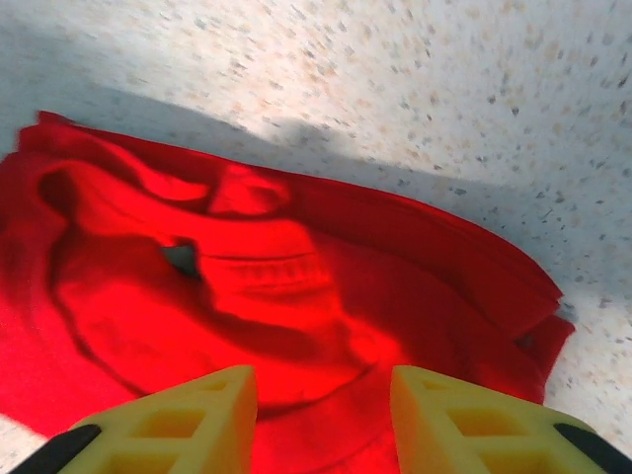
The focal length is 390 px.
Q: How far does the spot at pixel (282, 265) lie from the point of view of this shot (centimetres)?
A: 13.2 centimetres from the camera.
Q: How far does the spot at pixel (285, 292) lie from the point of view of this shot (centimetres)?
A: 13.4 centimetres from the camera.
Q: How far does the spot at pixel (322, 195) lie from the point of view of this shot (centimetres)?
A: 13.5 centimetres from the camera.
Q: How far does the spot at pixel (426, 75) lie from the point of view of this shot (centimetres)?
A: 13.8 centimetres from the camera.
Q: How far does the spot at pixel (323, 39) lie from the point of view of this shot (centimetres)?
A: 15.2 centimetres from the camera.
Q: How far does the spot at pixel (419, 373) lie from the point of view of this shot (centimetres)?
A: 8.3 centimetres from the camera.
